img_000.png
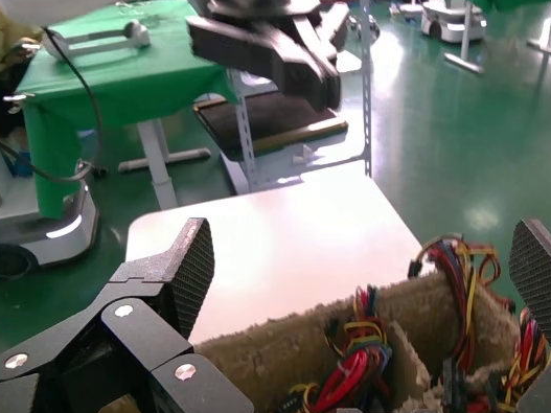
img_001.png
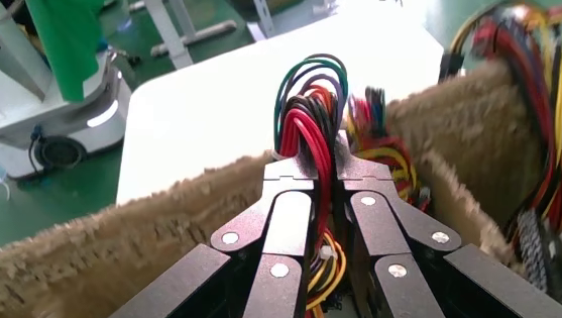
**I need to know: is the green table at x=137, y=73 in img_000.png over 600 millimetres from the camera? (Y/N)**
Y

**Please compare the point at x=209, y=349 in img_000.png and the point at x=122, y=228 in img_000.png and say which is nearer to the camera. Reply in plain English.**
The point at x=209, y=349 in img_000.png is closer.

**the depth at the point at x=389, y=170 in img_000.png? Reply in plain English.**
Roughly 2558 millimetres from the viewpoint.

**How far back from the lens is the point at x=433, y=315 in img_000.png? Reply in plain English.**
It's 463 millimetres away.

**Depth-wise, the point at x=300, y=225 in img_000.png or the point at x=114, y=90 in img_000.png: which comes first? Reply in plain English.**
The point at x=300, y=225 in img_000.png is closest.

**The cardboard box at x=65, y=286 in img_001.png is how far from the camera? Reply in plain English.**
264 millimetres or so.

